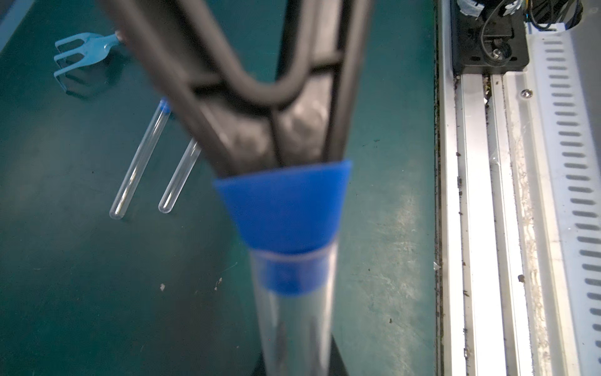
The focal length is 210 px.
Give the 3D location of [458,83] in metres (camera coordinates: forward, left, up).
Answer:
(0.240, -0.185, 0.129)

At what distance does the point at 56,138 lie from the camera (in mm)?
282

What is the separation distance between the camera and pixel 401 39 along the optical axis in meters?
0.265

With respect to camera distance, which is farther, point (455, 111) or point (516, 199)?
point (455, 111)

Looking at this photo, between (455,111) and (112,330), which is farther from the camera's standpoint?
(455,111)

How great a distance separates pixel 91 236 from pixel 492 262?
0.410m

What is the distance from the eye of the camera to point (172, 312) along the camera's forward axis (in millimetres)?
205

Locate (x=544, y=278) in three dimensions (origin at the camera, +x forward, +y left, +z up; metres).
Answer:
(0.180, -0.213, -0.058)

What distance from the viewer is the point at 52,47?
333 millimetres

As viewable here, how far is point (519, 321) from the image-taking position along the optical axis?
174mm

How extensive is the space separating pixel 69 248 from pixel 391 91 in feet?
1.324

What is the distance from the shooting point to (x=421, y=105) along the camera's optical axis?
23.7 cm

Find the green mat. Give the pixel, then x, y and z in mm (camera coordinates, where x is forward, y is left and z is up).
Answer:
(81, 277), at (225, 231, -72)

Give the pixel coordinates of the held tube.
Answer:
[295,312]

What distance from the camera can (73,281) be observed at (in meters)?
0.225

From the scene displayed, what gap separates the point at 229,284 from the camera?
205mm

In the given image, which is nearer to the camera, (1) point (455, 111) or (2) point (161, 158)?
(1) point (455, 111)

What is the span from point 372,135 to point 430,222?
4.03 inches

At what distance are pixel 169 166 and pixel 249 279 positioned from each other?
0.159m
